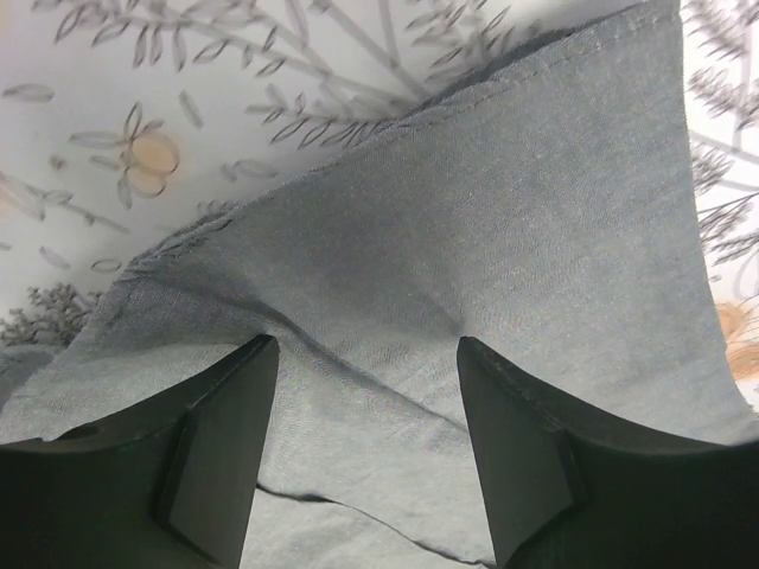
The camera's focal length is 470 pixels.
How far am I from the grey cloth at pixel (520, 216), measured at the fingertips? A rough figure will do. The fingertips are 6 cm from the grey cloth at pixel (520, 216).
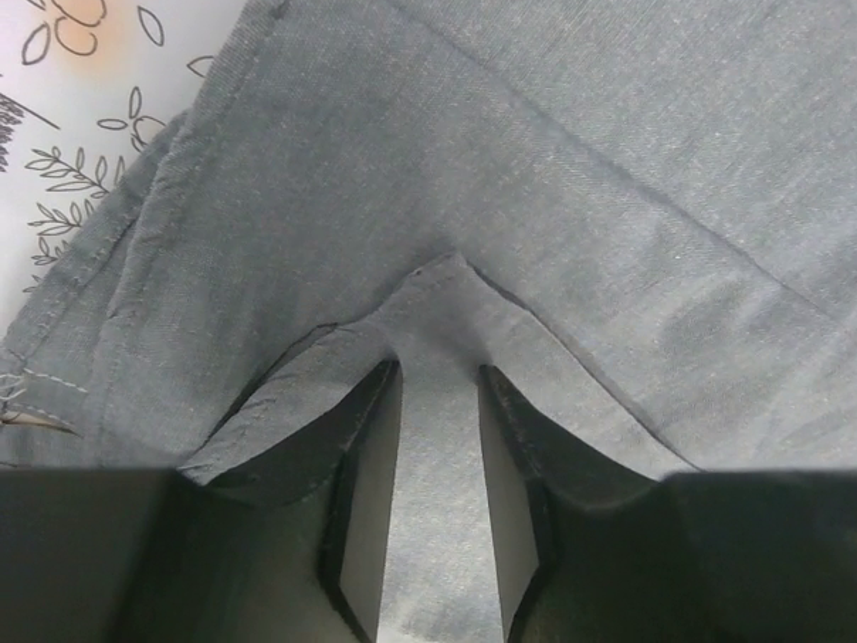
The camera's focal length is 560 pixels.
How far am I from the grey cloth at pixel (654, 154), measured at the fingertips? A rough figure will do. The fingertips are 8 cm from the grey cloth.
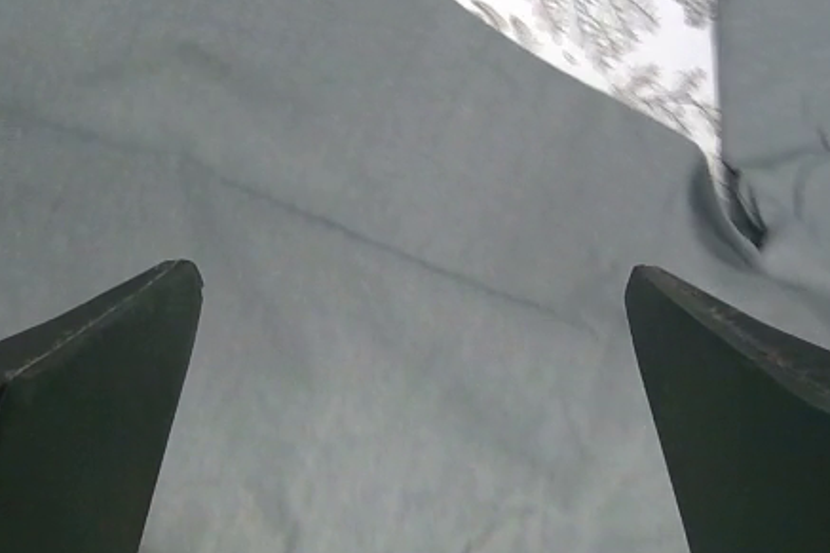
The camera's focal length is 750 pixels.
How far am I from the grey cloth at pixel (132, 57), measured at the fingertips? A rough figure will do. The fingertips are 15 cm from the grey cloth at pixel (132, 57).
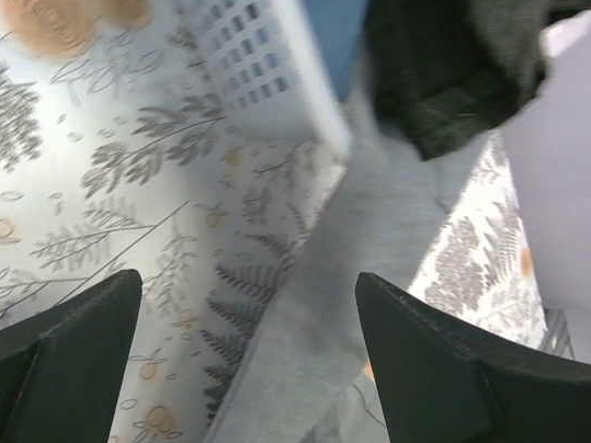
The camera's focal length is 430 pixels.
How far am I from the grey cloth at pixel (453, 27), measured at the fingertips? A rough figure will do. The fingertips are 14 cm from the grey cloth at pixel (453, 27).
